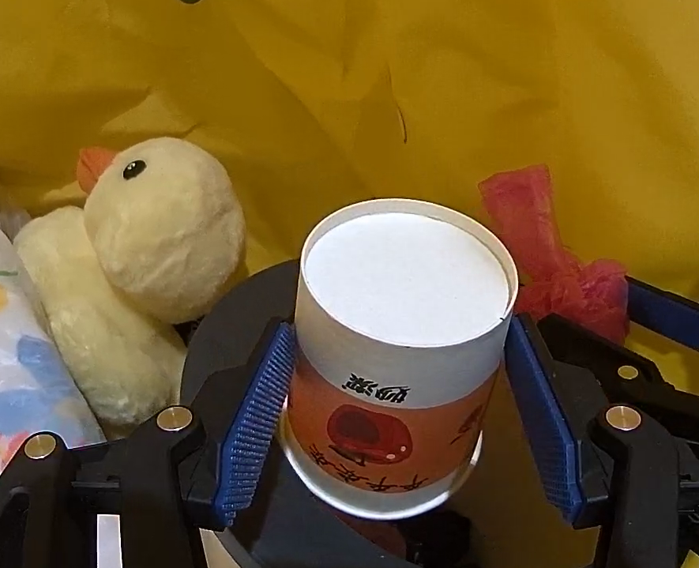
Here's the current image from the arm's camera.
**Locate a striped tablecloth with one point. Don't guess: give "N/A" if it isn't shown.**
N/A

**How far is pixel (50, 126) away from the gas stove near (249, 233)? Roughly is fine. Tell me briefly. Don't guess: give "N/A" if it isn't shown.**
N/A

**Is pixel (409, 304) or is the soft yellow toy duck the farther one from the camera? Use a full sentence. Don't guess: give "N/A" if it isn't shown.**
Between the soft yellow toy duck and pixel (409, 304), the one that lies farther from the camera is the soft yellow toy duck.

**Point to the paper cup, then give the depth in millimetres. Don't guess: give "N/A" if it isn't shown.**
(399, 339), 97 millimetres

